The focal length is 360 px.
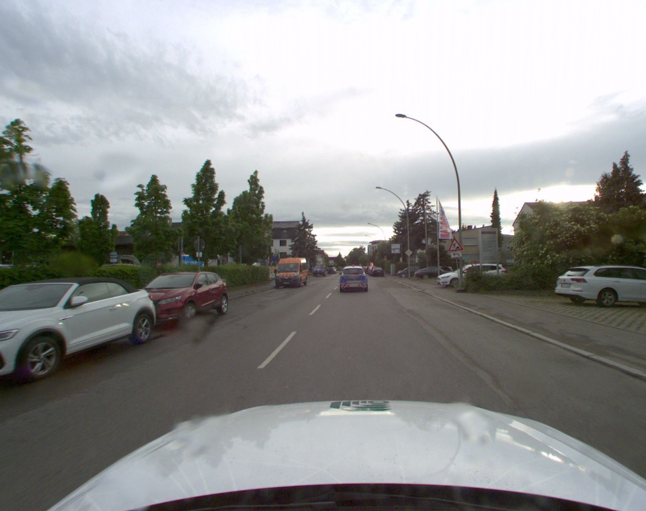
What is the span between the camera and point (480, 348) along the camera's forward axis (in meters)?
6.30

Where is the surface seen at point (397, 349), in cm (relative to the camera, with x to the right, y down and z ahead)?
(137, 167, 641)

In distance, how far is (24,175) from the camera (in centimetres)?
1191

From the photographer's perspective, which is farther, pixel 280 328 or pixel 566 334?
pixel 280 328

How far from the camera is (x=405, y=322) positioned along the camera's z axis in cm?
946

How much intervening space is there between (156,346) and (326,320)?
168 inches

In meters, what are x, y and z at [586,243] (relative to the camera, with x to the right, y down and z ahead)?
(13.27, -0.62, 17.05)

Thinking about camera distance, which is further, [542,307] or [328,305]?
[328,305]

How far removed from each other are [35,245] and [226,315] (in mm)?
5799

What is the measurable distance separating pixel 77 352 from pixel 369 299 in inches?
454

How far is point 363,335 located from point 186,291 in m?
5.70

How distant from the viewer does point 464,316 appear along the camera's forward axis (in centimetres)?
1031

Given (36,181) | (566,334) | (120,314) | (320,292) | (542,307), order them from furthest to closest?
(320,292) → (36,181) → (542,307) → (120,314) → (566,334)

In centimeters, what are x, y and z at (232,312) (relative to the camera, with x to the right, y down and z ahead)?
(-326, 207, 1374)

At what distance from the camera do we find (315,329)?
348 inches

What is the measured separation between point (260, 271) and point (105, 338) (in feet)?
95.6

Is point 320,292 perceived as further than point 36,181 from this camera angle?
Yes

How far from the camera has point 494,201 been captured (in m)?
50.1

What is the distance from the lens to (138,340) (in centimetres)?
837

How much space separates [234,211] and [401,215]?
30033mm

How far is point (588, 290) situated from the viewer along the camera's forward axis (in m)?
11.7

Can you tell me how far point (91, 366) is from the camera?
6.75 meters

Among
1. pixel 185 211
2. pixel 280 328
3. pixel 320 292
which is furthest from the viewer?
pixel 185 211
